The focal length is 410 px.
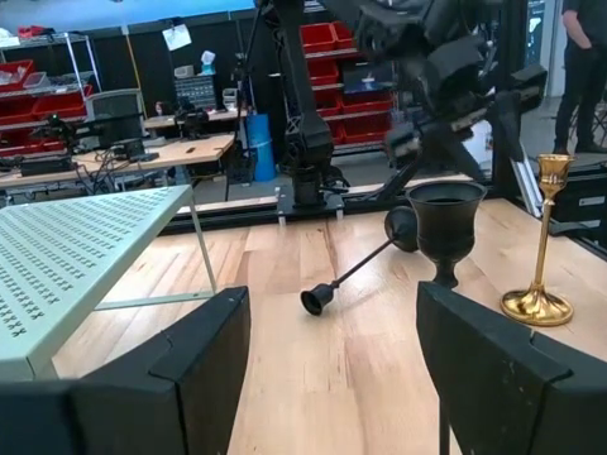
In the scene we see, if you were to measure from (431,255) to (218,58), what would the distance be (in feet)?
13.99

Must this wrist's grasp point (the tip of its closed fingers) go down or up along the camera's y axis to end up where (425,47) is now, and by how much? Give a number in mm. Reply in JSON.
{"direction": "up", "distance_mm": 236}

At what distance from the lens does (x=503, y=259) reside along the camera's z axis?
53.2cm

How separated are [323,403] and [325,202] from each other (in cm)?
47.0

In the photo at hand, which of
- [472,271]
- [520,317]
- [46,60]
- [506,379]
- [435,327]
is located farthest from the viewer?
[46,60]

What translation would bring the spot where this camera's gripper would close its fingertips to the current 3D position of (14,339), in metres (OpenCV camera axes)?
(-0.152, 0.035, 0.090)

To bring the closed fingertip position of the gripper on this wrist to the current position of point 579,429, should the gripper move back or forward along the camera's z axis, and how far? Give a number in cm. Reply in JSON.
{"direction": "back", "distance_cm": 5.6}

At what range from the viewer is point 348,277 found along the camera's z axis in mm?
532

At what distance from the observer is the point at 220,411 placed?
0.08m

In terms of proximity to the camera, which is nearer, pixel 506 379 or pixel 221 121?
pixel 506 379

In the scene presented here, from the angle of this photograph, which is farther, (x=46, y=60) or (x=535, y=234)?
(x=46, y=60)

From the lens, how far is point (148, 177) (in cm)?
216.4

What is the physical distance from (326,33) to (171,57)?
1542 millimetres

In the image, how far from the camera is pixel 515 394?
66 millimetres

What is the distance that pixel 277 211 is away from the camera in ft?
2.51

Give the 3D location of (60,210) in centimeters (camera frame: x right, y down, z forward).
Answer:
(-26.5, -1.9, 44.0)

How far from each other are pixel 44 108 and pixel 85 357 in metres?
4.71

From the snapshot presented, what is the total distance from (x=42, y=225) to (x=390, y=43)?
1.422ft

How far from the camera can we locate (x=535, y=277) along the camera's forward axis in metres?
0.41

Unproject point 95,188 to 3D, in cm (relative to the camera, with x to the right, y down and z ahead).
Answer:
(-102.7, -19.1, 200.5)

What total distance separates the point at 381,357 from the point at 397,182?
0.42 meters

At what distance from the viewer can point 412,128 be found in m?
0.45

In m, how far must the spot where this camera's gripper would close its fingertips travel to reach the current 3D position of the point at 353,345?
0.31

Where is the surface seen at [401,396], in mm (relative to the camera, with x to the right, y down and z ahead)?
(81, 139, 336)

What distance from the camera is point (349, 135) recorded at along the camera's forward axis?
4.34 metres

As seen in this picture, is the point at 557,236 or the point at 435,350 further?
the point at 557,236

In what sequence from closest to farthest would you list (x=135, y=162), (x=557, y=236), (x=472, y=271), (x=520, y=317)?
(x=520, y=317)
(x=472, y=271)
(x=557, y=236)
(x=135, y=162)
